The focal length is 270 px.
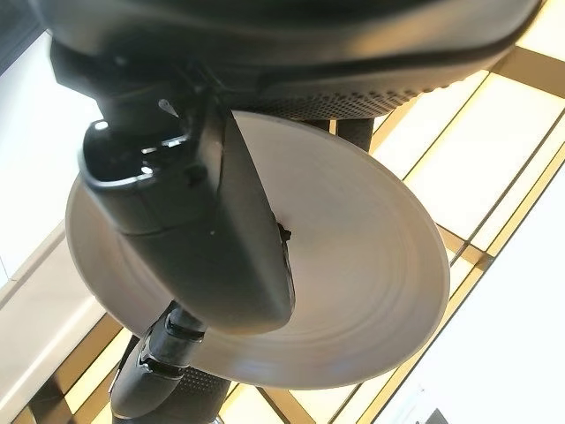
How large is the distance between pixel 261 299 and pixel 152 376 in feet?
0.317

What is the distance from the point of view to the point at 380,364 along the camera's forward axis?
5.77 inches

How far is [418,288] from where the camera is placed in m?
0.127

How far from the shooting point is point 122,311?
156 mm

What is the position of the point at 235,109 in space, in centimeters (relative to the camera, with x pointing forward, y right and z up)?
(7.3, -1.3, 3.1)

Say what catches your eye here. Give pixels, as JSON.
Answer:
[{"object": "plate", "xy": [352, 266]}]

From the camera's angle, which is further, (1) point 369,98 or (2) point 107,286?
(2) point 107,286

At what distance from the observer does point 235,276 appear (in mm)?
67

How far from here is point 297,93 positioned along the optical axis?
58 mm

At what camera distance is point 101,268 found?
0.467ft

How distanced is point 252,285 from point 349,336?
0.376 feet

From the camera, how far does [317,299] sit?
16.3cm

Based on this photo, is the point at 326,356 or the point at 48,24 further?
the point at 326,356

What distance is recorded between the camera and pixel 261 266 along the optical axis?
0.070 metres

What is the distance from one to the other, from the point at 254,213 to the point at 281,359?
146 mm

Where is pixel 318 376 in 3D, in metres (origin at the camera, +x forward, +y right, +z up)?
(0.166, 0.022, -0.097)

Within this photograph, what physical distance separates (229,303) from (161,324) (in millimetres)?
86

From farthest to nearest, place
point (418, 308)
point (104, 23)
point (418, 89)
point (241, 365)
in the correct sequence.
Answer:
1. point (241, 365)
2. point (418, 308)
3. point (418, 89)
4. point (104, 23)
